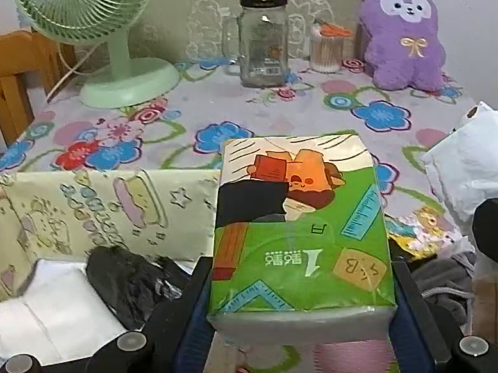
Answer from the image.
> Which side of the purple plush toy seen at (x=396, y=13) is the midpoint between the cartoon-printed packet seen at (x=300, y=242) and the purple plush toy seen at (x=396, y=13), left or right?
Left.
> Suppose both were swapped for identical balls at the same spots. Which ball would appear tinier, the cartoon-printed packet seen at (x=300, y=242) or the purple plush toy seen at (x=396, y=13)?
The purple plush toy.
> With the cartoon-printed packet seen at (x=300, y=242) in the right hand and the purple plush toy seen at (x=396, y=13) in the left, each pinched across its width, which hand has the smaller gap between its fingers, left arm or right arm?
Right arm.
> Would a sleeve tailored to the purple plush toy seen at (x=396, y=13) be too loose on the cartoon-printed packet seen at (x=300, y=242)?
Yes.
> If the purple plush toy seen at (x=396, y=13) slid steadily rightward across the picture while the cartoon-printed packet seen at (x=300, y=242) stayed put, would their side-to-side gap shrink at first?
No.
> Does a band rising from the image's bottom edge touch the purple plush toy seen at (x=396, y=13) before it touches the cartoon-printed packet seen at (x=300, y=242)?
No.
